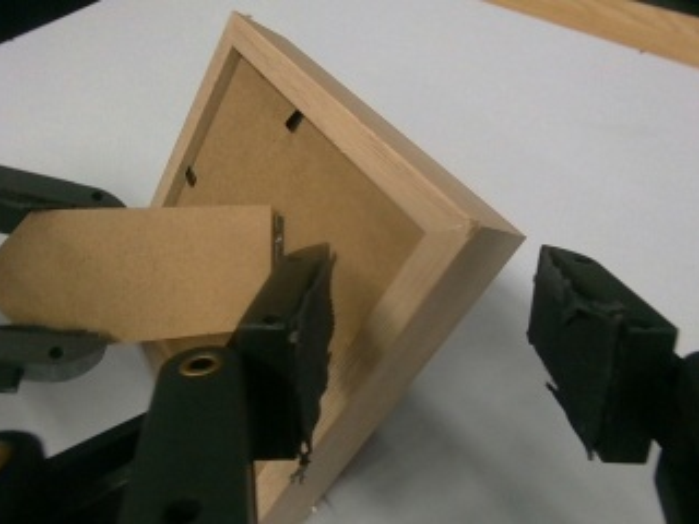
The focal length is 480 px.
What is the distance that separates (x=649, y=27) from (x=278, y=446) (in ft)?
1.300

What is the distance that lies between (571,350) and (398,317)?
0.038 metres

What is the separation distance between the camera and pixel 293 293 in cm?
8.3

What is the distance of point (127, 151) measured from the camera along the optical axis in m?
0.292

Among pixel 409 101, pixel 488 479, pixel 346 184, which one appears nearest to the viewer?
pixel 346 184

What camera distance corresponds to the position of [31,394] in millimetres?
202

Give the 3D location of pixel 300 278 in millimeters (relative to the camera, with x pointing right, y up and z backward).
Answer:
(-9, -3, -89)

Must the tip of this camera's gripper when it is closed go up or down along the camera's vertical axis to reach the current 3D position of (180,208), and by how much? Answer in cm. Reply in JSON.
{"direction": "up", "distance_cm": 2.3}

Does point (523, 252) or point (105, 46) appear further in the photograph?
point (105, 46)

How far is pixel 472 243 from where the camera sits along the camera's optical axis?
99 millimetres

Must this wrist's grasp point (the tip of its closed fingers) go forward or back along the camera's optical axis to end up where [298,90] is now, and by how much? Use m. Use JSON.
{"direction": "forward", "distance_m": 0.024}

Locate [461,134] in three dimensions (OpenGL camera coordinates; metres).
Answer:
(0.062, 0.070, -0.258)

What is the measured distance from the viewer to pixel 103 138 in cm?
30.4

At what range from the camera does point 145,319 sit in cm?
14.5

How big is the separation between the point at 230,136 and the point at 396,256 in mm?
83

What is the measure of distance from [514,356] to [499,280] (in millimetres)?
35

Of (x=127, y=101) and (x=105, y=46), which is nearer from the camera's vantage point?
(x=127, y=101)

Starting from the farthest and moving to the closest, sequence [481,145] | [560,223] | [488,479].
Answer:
[481,145]
[560,223]
[488,479]

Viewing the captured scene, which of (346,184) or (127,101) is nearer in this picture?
(346,184)

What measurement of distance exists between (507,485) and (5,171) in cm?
18.0

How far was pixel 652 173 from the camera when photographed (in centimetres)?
22.1

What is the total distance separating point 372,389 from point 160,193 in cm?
12.2

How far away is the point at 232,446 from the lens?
0.056 metres

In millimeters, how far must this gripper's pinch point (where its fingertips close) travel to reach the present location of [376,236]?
21

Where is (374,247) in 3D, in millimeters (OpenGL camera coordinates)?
(7, 4, -125)

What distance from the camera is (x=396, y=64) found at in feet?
1.006

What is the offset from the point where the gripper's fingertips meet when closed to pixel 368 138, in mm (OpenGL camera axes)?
(-13, 37, -5)
